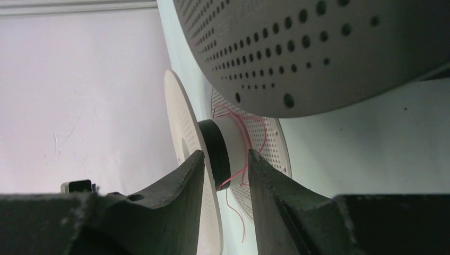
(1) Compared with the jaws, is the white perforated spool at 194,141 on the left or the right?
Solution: Left
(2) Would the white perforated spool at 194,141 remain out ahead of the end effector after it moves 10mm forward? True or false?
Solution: True
